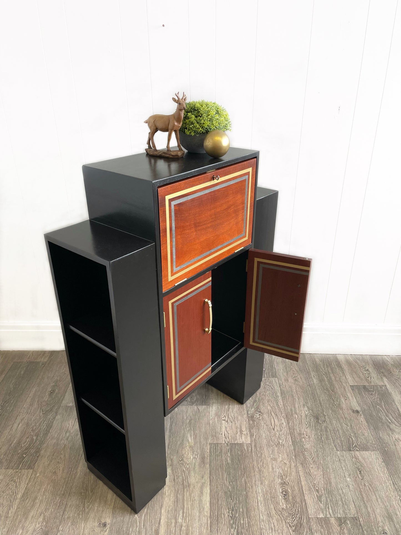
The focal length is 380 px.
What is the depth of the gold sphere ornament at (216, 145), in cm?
135.0
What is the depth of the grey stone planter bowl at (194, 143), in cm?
142.8
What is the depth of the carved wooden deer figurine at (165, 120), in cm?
136.6
